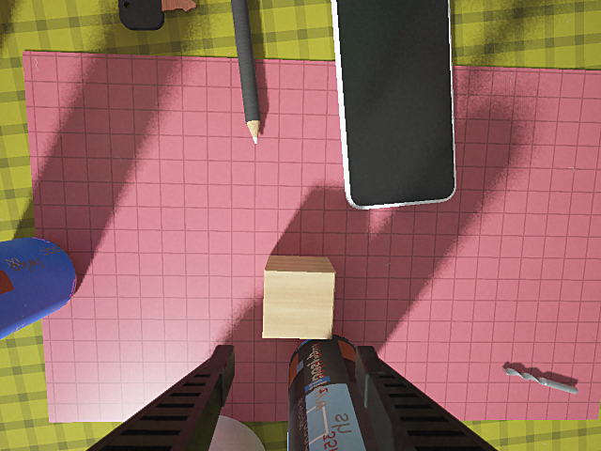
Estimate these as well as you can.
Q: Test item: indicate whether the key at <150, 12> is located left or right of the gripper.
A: Left
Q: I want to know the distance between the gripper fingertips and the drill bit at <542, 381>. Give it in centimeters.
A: Around 21.9 centimeters
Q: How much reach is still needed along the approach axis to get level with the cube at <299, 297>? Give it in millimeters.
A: Around 60 millimeters
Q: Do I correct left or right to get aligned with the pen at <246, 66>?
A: Left
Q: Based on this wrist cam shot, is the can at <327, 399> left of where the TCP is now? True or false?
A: False
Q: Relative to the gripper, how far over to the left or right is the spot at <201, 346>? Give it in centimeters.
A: 6.7 centimeters to the left
